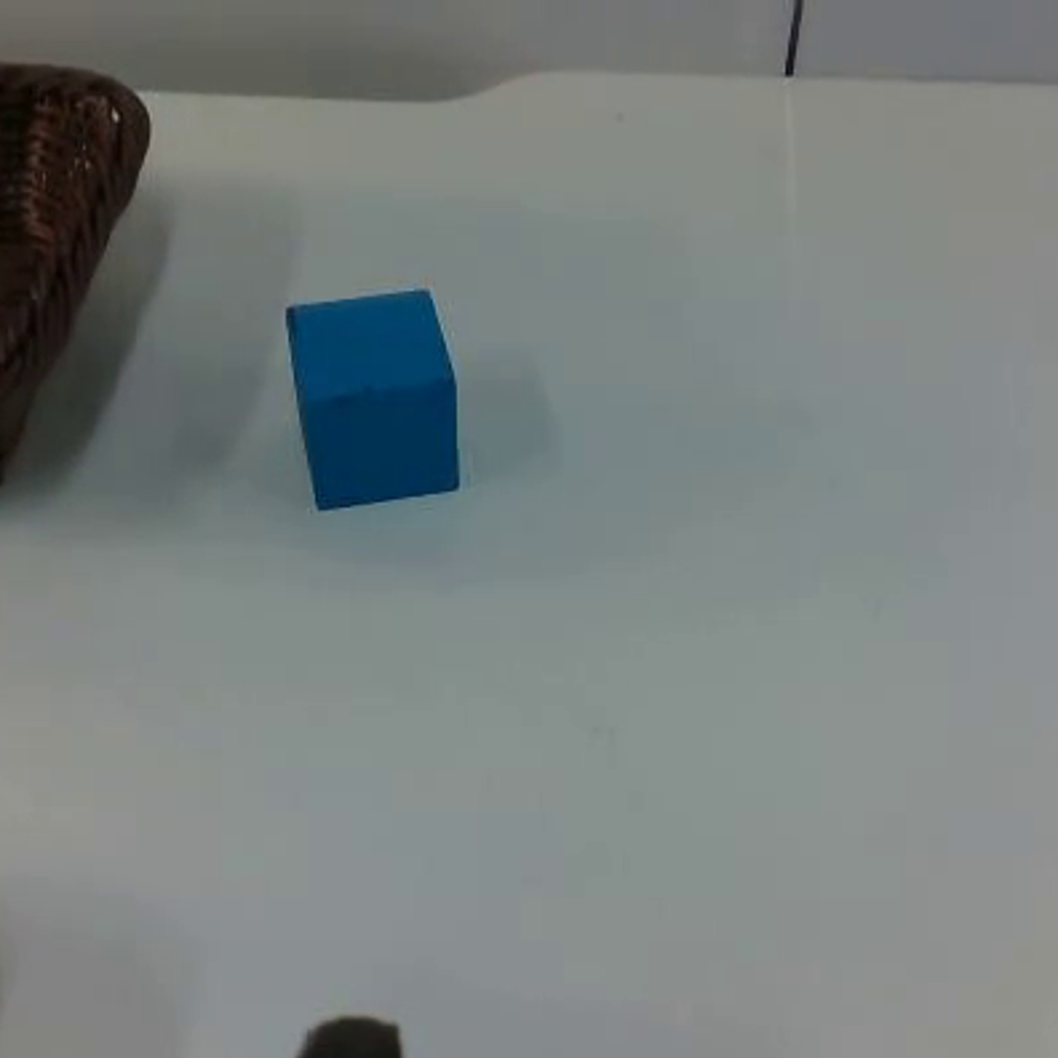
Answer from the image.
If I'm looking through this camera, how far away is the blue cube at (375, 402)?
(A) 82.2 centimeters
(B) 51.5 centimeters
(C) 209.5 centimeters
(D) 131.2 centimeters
B
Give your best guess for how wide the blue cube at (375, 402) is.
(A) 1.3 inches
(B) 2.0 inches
B
